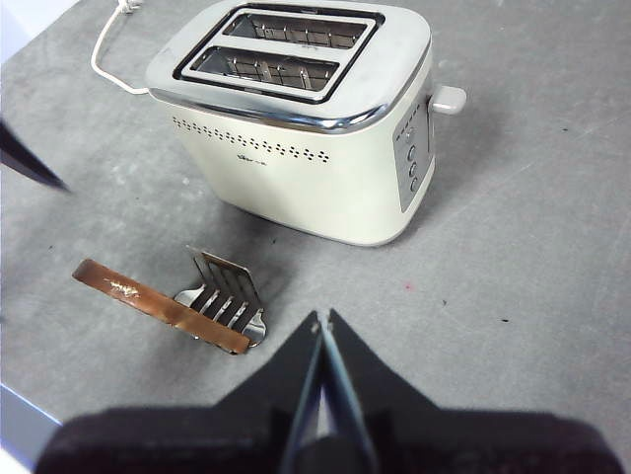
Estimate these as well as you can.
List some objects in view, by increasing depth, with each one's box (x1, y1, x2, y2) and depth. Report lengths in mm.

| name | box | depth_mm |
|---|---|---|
| cream toaster | [146, 0, 466, 246] | 325 |
| metal spatula | [175, 247, 266, 347] | 464 |

